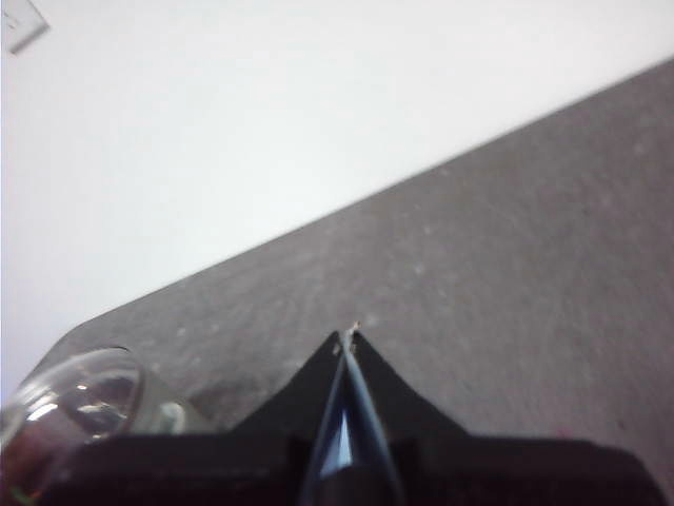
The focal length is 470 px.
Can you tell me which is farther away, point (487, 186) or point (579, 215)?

Point (487, 186).

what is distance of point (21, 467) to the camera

~17.6 inches.

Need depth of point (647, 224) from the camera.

~17.4 inches.

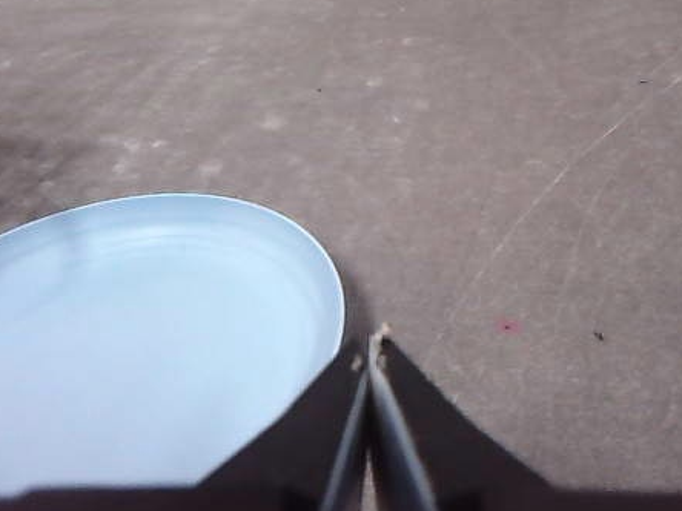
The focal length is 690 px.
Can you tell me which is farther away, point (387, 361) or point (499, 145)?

Point (499, 145).

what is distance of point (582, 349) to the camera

~11.0 inches.

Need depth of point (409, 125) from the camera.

~17.5 inches.

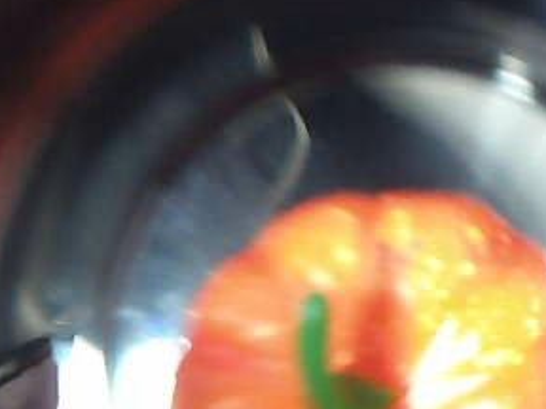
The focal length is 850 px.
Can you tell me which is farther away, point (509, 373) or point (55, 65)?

Point (55, 65).

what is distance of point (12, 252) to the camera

~7.3 inches.

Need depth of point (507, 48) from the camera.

~7.8 inches.

